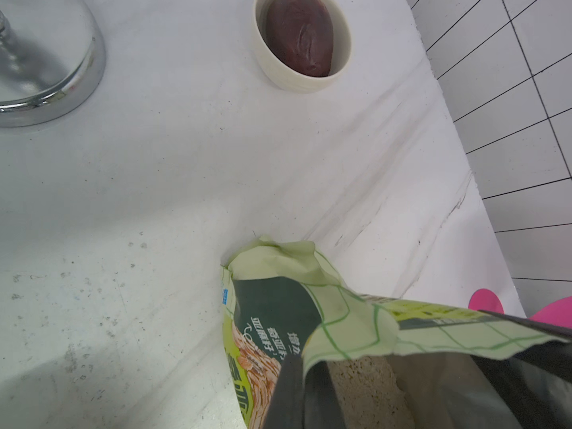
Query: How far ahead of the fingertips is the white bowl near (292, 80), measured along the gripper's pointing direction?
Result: 23.6 centimeters
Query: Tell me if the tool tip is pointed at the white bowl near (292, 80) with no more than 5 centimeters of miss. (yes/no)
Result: no
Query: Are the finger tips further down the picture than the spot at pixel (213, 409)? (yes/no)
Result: no
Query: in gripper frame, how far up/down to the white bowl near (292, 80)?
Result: up by 7.7 centimeters
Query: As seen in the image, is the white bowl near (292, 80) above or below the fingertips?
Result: above
